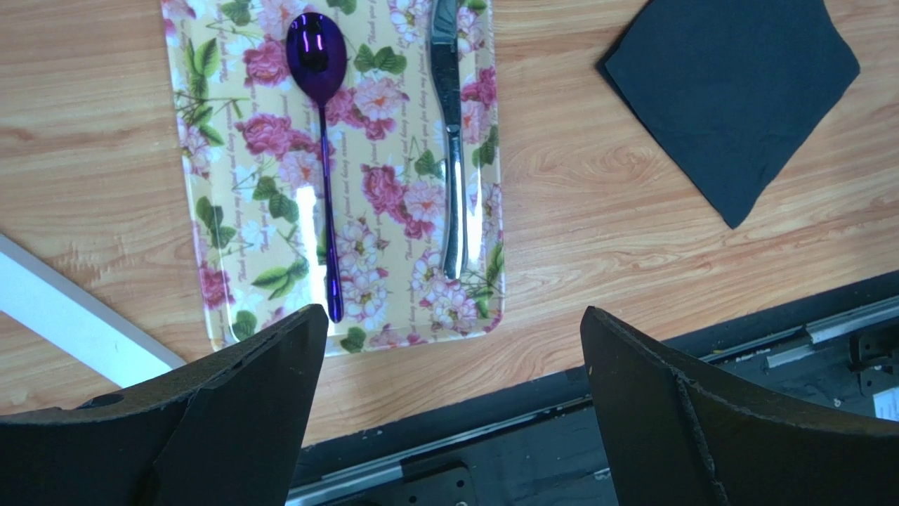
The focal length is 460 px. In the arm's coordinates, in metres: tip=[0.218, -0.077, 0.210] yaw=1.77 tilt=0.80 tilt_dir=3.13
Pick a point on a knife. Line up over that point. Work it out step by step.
Knife: at (444, 44)
Going straight down, the gripper lands at: (398, 256)
Offset right in the picture ≈ 0.034 m
Offset up in the picture ≈ 0.156 m
Picture right, in the arm's axes = (cos(yaw), sin(yaw)) = (cos(1.77), sin(1.77)) = (-0.198, 0.980)
Picture up, in the arm's axes = (-sin(yaw), cos(yaw)) = (-0.980, -0.198)
Move = offset right * picture right + offset up * picture up = 0.034 * (-0.198, 0.980) + 0.156 * (-0.980, -0.198) = (-0.160, 0.002) m
Target = tip + move = (0.218, -0.077) + (-0.160, 0.002) = (0.058, -0.075) m
Length of the move = sqrt((-0.160)^2 + 0.002^2) = 0.160 m
Lined up before moving (within 0.02 m)? 0.160 >= 0.02, so no
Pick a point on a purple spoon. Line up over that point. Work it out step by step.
Purple spoon: at (317, 46)
Going straight down, the gripper lands at: (398, 256)
Offset right in the picture ≈ -0.055 m
Offset up in the picture ≈ 0.142 m
Picture right, in the arm's axes = (cos(yaw), sin(yaw)) = (cos(1.77), sin(1.77)) = (-0.198, 0.980)
Picture up, in the arm's axes = (-sin(yaw), cos(yaw)) = (-0.980, -0.198)
Move = offset right * picture right + offset up * picture up = -0.055 * (-0.198, 0.980) + 0.142 * (-0.980, -0.198) = (-0.128, -0.082) m
Target = tip + move = (0.218, -0.077) + (-0.128, -0.082) = (0.090, -0.159) m
Length of the move = sqrt((-0.128)^2 + (-0.082)^2) = 0.152 m
Lined up before moving (within 0.02 m)? 0.152 >= 0.02, so no
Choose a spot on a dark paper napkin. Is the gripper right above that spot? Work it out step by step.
Dark paper napkin: at (728, 71)
Going straight down, the gripper lands at: (398, 256)
Offset right in the picture ≈ 0.285 m
Offset up in the picture ≈ 0.158 m
Picture right, in the arm's axes = (cos(yaw), sin(yaw)) = (cos(1.77), sin(1.77)) = (-0.198, 0.980)
Picture up, in the arm's axes = (-sin(yaw), cos(yaw)) = (-0.980, -0.198)
Move = offset right * picture right + offset up * picture up = 0.285 * (-0.198, 0.980) + 0.158 * (-0.980, -0.198) = (-0.211, 0.248) m
Target = tip + move = (0.218, -0.077) + (-0.211, 0.248) = (0.007, 0.171) m
Length of the move = sqrt((-0.211)^2 + 0.248^2) = 0.326 m
Lined up (within 0.02 m)? 0.326 >= 0.02, so no
